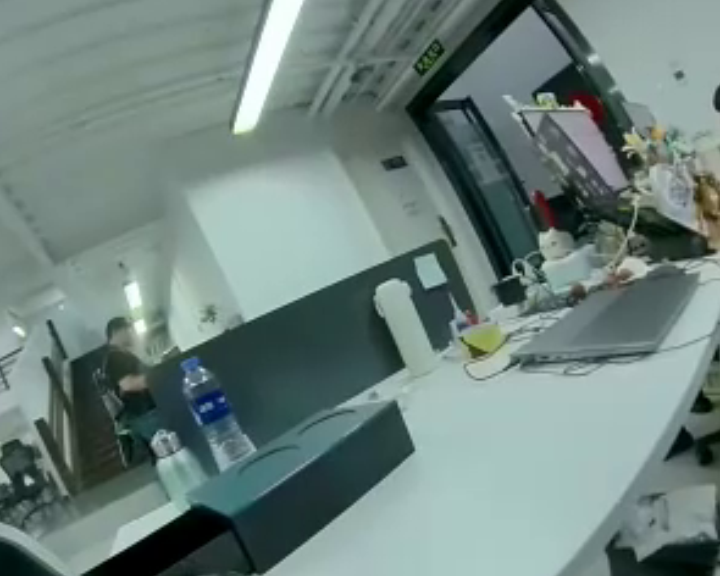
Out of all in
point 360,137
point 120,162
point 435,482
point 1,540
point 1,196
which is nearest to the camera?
point 1,540

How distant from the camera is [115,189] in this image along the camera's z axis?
281.2 centimetres

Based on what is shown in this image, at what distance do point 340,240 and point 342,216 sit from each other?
24.8 cm

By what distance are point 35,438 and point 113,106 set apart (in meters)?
3.08

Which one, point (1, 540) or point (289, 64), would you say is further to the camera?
point (289, 64)

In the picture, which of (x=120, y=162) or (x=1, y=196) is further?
(x=120, y=162)

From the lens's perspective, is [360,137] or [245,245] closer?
[245,245]

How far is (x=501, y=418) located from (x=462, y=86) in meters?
4.77

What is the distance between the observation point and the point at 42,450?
2.40m

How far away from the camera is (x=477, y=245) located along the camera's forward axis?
4.31 m

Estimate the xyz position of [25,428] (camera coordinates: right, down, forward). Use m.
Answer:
(-3.185, 1.227, 2.398)

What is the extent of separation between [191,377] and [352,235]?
2.93m

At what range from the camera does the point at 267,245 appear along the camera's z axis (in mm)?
2941

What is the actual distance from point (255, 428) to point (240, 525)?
39.8 cm

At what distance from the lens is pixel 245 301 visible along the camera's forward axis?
8.913 ft

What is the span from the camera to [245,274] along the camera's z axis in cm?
277.7

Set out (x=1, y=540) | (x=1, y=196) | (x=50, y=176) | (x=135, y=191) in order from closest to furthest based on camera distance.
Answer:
(x=1, y=540), (x=1, y=196), (x=50, y=176), (x=135, y=191)

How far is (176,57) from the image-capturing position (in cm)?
214.8

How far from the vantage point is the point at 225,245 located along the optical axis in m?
2.77

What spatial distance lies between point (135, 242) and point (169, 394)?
3523 millimetres

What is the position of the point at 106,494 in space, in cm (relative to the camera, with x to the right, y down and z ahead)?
(-236.0, 193.2, 256.3)

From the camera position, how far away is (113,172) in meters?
2.63

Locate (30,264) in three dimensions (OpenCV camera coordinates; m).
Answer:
(-3.143, -0.441, 2.752)
